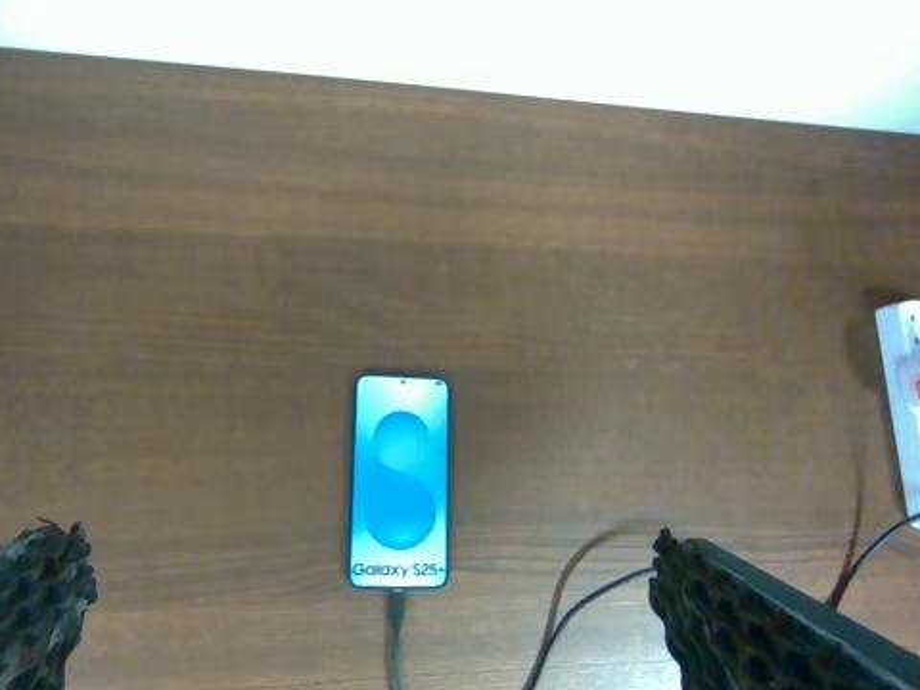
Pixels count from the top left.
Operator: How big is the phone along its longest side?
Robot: The overall length of the phone works out to 15.7 centimetres.
